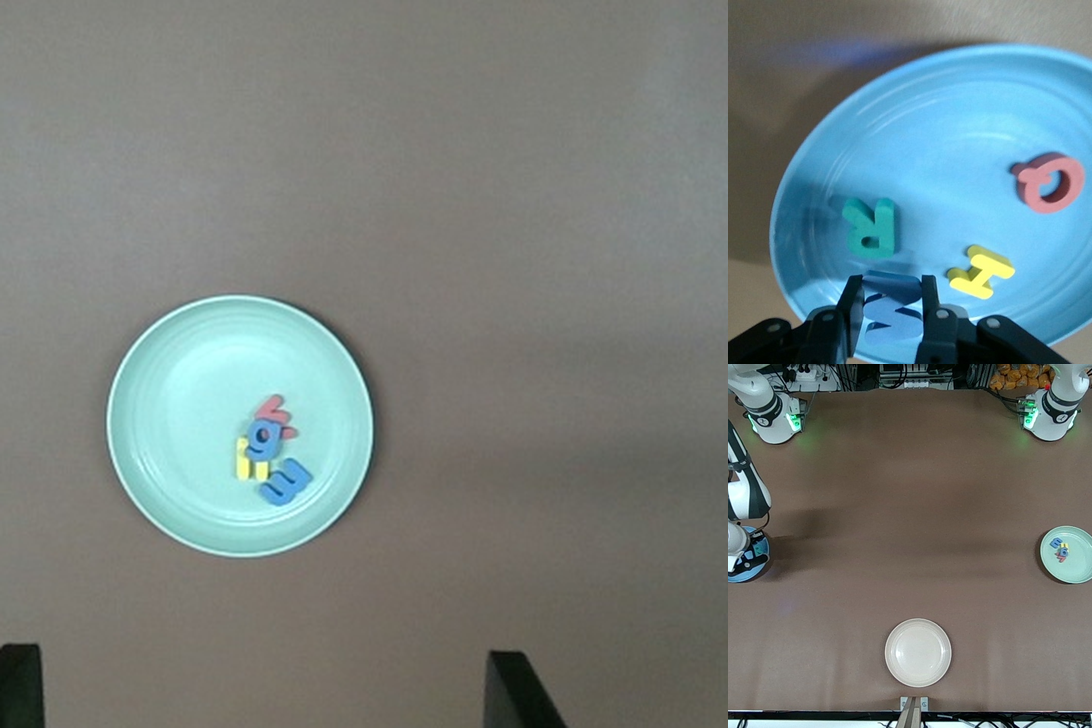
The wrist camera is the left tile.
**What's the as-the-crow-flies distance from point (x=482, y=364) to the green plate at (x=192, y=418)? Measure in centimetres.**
22.6 cm

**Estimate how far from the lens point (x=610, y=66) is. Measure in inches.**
22.0 in

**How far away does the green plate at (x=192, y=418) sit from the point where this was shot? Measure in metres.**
0.576 m

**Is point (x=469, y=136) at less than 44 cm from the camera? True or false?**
False

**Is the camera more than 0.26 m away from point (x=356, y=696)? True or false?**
True

